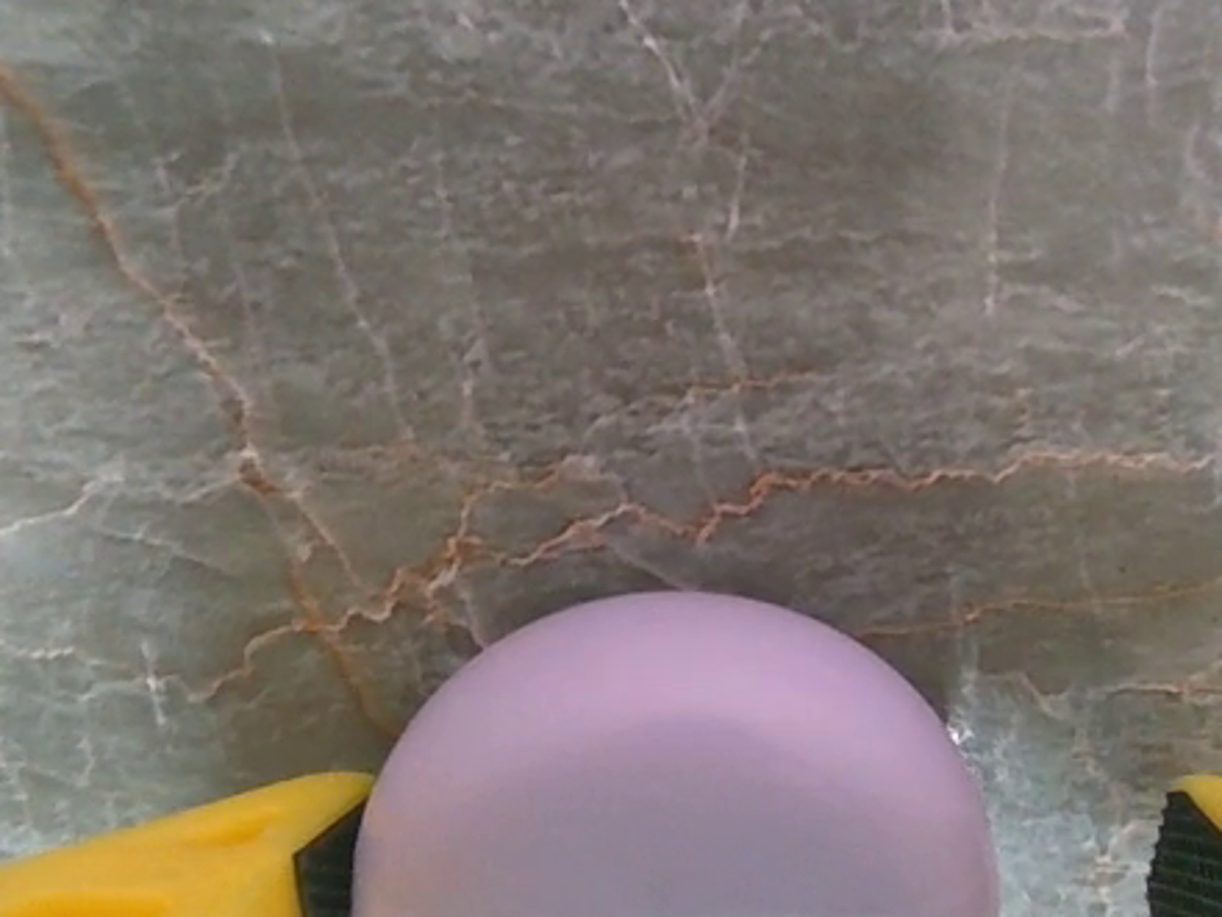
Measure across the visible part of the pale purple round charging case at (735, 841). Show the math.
Real size ≈ 4.7 cm
Endpoints: (359, 841), (990, 841)
Apparent size = 990 - 359 = 631 px
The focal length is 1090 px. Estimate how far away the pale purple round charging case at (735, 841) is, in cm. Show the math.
Depth = focal length × real size / apparent size = 1090 × 4.7 / 631 = 8.1 cm
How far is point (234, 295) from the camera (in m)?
0.08
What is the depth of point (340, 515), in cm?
8.7
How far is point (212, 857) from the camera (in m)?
0.07
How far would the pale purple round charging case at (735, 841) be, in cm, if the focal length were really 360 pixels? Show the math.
Depth = focal length × real size / apparent size = 360 × 4.7 / 631 = 2.7 cm
